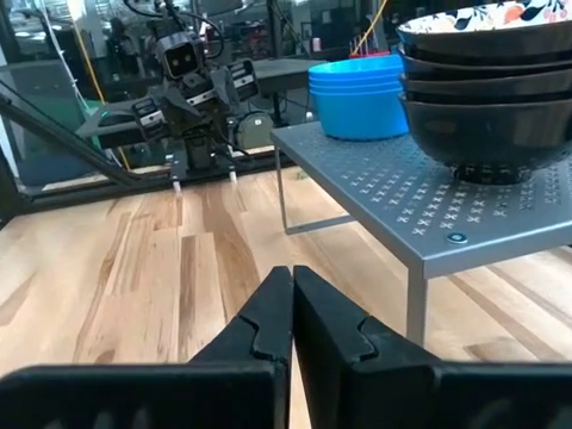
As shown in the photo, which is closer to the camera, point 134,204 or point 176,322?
point 176,322

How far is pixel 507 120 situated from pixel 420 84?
0.049 m

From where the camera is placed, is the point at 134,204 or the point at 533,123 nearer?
the point at 533,123

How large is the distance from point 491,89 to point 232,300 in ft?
0.955

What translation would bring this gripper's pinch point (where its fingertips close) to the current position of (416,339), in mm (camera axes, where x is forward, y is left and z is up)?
(102, -67, -48)

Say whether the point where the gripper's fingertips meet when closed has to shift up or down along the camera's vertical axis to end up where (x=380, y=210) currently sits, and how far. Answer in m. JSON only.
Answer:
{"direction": "up", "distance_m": 0.022}

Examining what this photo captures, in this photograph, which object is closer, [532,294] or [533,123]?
[533,123]

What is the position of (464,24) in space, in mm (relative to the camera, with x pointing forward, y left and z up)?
(273, -121, 130)

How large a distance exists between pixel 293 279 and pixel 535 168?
202 mm

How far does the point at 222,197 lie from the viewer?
0.661 metres

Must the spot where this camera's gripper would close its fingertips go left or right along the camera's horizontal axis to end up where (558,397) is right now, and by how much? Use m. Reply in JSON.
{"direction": "right", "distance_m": 0.023}

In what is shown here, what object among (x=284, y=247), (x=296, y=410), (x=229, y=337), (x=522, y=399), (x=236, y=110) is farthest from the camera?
(x=236, y=110)

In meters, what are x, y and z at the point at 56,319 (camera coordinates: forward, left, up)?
(0.389, 0.242, -0.111)

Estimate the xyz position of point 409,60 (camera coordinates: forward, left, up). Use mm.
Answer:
(226, -70, 88)

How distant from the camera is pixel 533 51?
7.26 inches

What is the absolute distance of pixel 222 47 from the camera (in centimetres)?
57.5

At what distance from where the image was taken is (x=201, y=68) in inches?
21.35

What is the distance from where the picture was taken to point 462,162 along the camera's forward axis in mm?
240

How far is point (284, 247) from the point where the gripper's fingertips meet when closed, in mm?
376

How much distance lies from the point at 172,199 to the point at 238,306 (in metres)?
0.355

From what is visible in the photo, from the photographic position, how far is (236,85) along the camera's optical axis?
0.563 metres

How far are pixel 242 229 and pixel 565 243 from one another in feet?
1.293

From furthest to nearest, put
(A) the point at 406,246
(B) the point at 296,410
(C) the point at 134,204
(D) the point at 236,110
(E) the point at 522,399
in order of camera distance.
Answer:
1. (C) the point at 134,204
2. (D) the point at 236,110
3. (B) the point at 296,410
4. (A) the point at 406,246
5. (E) the point at 522,399

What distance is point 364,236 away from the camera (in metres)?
0.491

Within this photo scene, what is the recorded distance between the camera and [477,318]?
341 millimetres

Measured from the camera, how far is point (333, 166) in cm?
32.3
